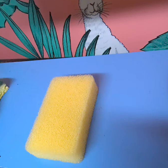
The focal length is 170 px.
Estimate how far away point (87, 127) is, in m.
0.217
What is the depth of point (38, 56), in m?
0.643
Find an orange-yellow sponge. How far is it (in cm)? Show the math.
Location: (63, 120)
Edge pixels: (39, 111), (91, 122)
Size in the image = sqrt((91 - 39)**2 + (122 - 111)**2) = 53 px
Real size ~ 7.2 cm
Depth = focal length * real size / size in the image = 170 * 7.2 / 53 = 23.1 cm
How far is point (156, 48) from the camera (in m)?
0.476
